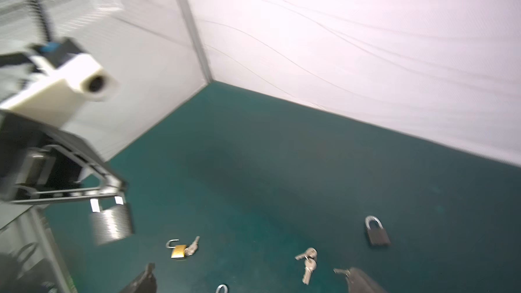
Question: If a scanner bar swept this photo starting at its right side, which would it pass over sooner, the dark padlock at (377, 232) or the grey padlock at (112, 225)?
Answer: The dark padlock.

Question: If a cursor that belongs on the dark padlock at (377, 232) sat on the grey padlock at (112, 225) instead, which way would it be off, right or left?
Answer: Left.

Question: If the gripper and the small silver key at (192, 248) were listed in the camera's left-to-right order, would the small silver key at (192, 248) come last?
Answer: No.

